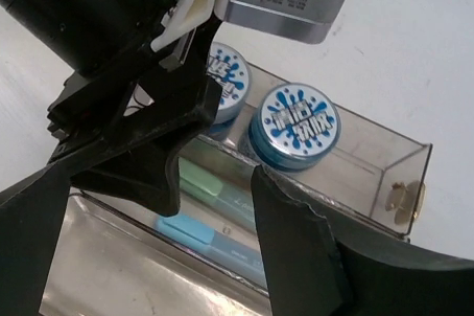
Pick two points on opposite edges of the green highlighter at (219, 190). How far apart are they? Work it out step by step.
Physical span ≈ 2.3 cm
Edges: (211, 207), (224, 182)
Span in pixels = √((224 - 211)² + (207 - 182)²) = 28 px
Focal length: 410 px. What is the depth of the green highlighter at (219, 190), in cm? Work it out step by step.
Depth = focal length × physical span / span in pixels = 410 × 2.3 / 28 = 33.7 cm
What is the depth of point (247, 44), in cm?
41.6
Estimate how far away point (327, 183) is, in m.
0.365
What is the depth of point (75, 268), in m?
0.319
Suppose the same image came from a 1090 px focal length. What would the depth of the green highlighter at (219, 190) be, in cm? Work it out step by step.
Depth = focal length × physical span / span in pixels = 1090 × 2.3 / 28 = 89.5 cm
